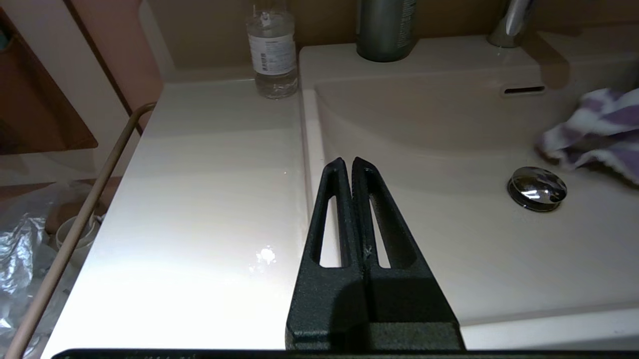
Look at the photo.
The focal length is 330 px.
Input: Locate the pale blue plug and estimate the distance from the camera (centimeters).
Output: I can't tell, because I don't see any pale blue plug.
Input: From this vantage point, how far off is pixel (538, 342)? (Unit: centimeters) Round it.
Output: 21 centimeters
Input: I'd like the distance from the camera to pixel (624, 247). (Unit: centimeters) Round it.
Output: 37 centimeters
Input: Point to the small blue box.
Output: No small blue box in view, so I can't say.
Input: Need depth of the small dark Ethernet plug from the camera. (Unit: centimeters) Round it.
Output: I don't see a small dark Ethernet plug.
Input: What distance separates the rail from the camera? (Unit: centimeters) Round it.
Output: 33 centimeters
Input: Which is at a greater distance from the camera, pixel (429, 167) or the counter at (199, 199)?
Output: pixel (429, 167)
